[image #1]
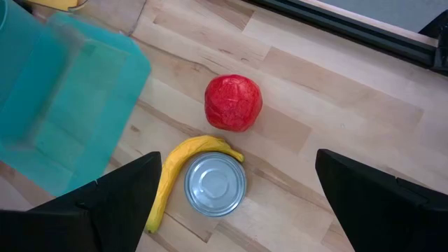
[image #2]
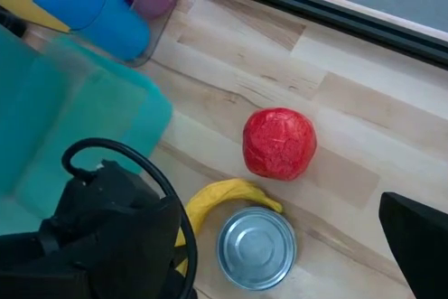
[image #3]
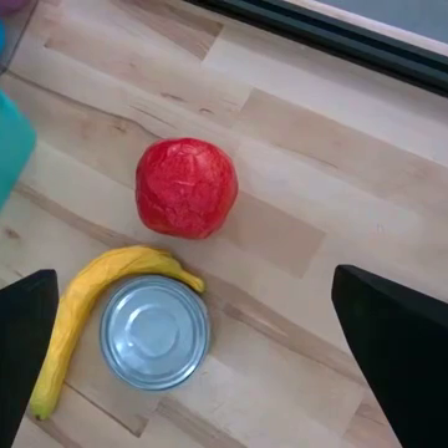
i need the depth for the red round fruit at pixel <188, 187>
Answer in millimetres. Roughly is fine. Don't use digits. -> two hundred seventy-seven millimetres
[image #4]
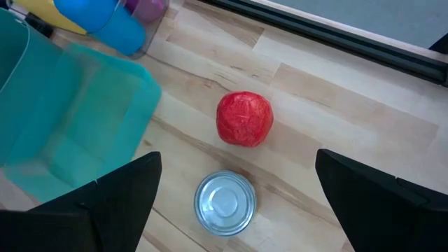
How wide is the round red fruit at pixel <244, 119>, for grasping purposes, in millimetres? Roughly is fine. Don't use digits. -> seventy-four millimetres
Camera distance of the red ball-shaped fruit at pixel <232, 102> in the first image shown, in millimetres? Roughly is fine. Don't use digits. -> two hundred seventy-six millimetres
